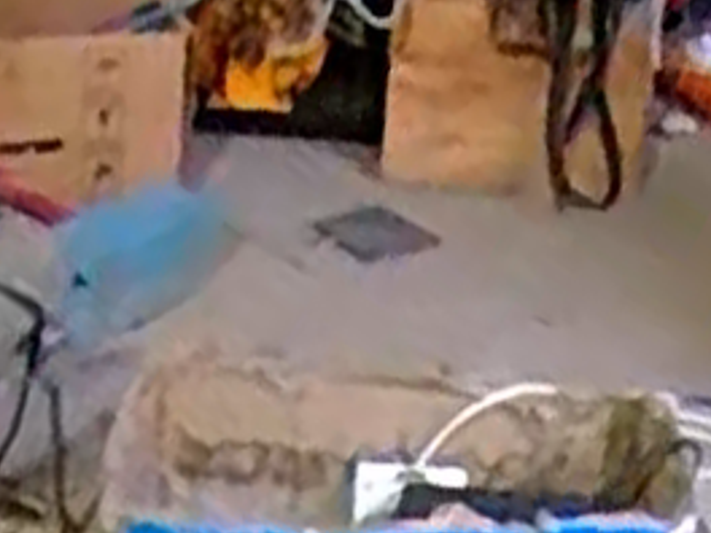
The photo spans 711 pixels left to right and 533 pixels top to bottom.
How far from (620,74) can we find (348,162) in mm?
366

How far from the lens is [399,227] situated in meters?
2.271

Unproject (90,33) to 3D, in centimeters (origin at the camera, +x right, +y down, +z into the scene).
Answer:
(-31.0, -27.3, 223.2)

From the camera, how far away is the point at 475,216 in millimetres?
2249

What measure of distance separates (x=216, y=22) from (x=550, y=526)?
1387 mm

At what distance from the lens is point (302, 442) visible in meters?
1.455

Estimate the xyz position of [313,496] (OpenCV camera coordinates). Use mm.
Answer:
(-32, 177, 1449)

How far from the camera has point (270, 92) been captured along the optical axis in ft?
8.358

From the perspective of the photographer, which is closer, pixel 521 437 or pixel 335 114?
pixel 521 437

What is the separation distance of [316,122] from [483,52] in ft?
1.052

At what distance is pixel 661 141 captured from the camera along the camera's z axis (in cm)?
266.3

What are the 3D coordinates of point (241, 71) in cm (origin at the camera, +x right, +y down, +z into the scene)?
(-15.2, -26.1, 253.4)

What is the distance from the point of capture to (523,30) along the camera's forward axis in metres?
2.330

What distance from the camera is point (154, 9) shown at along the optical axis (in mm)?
2224

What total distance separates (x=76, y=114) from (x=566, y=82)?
0.649 meters

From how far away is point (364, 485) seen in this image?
142.5 centimetres

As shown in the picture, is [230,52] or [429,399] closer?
[429,399]

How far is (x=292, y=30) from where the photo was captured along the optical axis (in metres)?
2.477

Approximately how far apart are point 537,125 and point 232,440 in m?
0.949

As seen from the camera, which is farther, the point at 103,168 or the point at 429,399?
the point at 103,168

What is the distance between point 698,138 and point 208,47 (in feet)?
2.246
